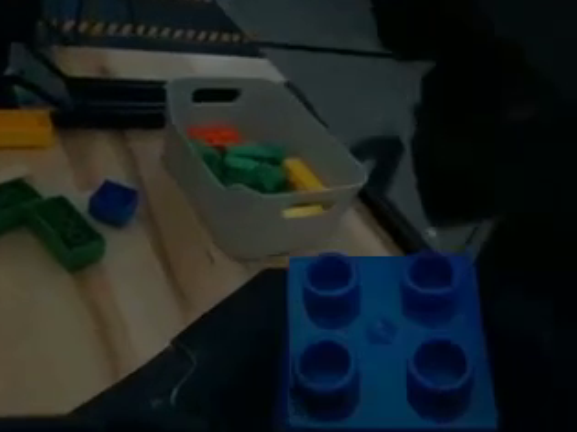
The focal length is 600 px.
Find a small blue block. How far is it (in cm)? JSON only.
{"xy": [112, 200], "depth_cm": 51.0}
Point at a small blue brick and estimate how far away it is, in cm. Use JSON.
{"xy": [385, 412], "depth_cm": 8.2}
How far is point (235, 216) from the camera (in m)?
0.515
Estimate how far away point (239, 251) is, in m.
0.531
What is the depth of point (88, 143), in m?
0.600
